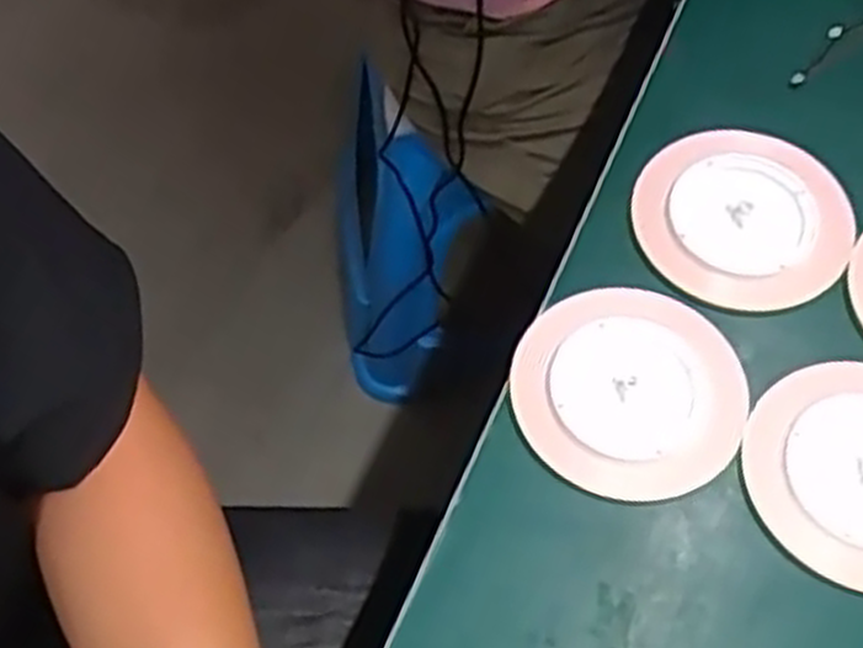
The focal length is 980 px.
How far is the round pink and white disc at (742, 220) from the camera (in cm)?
47.8
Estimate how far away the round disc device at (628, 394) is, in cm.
44.0
